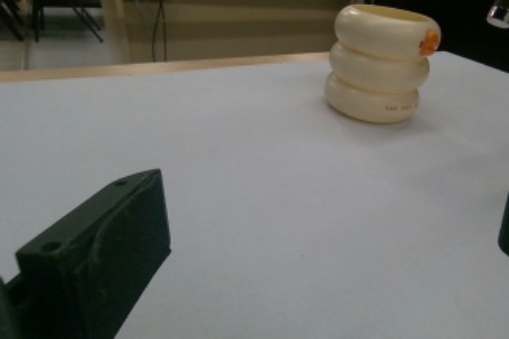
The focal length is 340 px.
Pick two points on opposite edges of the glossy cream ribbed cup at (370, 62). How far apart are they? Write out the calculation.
Real span ≈ 9.8 cm
Opposite edges: (329, 54), (428, 74)
Apparent span = √((428 − 329)² + (74 − 54)²) = 101 px
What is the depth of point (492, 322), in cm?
16.7
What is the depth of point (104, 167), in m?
0.232
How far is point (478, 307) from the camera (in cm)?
17.3
